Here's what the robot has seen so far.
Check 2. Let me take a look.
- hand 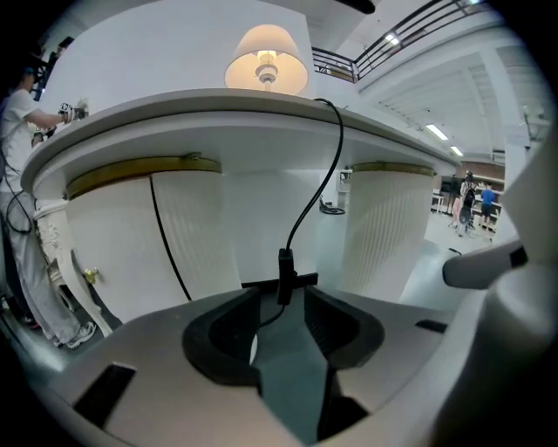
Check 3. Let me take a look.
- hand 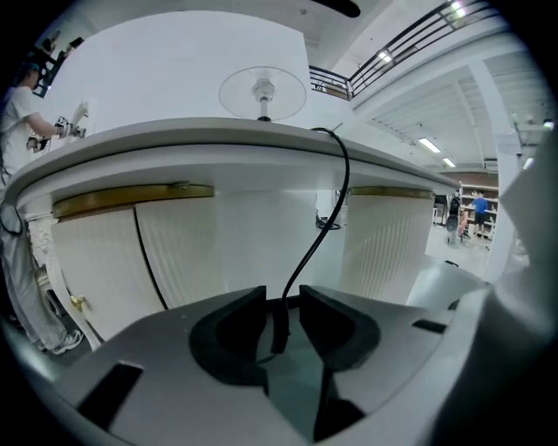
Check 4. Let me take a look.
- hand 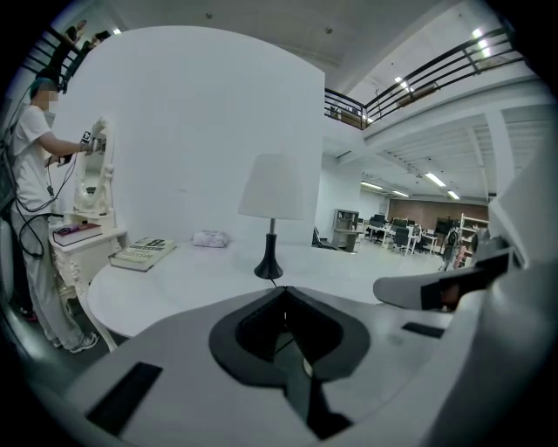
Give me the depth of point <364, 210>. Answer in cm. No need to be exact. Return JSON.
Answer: {"answer_cm": 423}
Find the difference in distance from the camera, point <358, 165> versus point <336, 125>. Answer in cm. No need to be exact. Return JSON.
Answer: {"answer_cm": 143}
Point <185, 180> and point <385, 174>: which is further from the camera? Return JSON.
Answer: {"answer": "point <385, 174>"}
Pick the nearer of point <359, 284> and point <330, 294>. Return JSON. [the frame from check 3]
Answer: {"answer": "point <330, 294>"}
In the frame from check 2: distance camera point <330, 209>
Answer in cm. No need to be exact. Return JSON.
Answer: {"answer_cm": 304}
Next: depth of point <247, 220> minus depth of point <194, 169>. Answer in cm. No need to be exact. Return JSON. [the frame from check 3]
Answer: {"answer_cm": 53}
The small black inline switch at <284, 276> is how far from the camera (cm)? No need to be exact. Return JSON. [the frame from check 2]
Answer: {"answer_cm": 12}
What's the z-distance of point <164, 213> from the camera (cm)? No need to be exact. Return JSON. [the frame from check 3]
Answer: {"answer_cm": 15}
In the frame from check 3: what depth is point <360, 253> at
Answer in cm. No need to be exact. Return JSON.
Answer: {"answer_cm": 35}
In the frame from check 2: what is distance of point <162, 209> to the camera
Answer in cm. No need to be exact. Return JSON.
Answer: {"answer_cm": 15}
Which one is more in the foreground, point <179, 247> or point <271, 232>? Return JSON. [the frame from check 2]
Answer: {"answer": "point <179, 247>"}
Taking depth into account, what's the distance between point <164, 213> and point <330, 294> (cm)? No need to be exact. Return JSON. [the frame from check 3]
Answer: {"answer_cm": 22}
